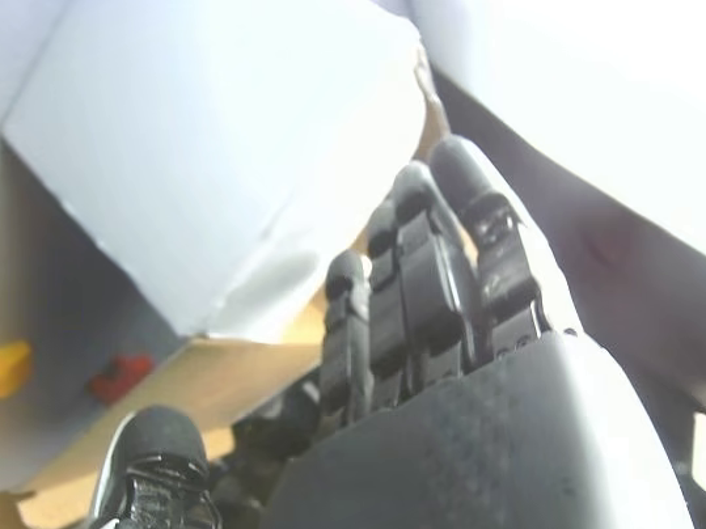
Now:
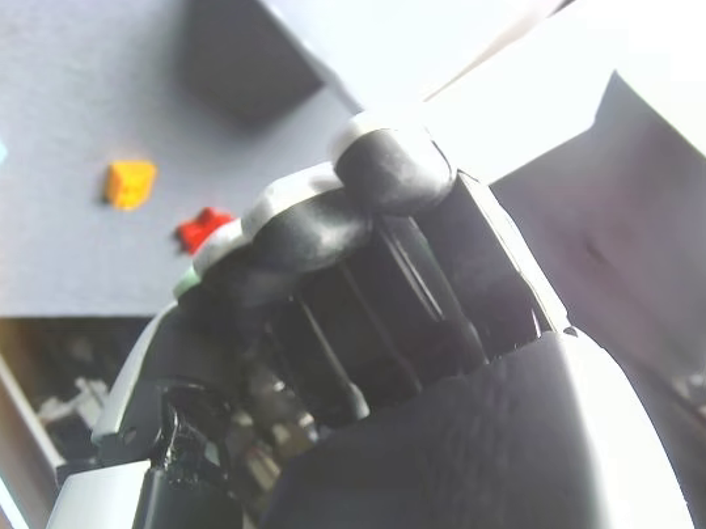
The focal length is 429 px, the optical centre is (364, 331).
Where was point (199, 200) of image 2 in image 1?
[102, 354]
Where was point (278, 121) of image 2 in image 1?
hidden
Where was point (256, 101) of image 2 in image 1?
hidden
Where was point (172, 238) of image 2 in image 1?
[84, 394]
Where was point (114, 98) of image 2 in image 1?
out of view
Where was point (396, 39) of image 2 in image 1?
[184, 231]
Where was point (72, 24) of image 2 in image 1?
out of view
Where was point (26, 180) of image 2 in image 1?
out of view
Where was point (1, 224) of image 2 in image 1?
out of view
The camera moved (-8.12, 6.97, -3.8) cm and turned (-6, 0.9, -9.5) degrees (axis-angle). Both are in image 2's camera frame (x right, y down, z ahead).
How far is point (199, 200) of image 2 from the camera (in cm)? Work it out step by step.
In image 1: (102, 354)
Lens distortion: small
With the camera's turn undone = (102, 354) rotated by (6, -0.9, 9.5) degrees = (95, 264)
Shift in x = 95 - 199 = -104 px
Pixels from centre = 95 - 364 = -269 px
Depth = (focal length * move right - pixels from centre * move ahead) / shift = (429 * (-8.12) - (-269) * (-3.8)) / (-104) = (-3483.48 - 1022.2) / (-104) = -4505.68 / (-104) = 43.3 cm
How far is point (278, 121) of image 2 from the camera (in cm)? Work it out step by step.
In image 1: hidden, so can't triangulate
Depth ≈ 40.7 cm
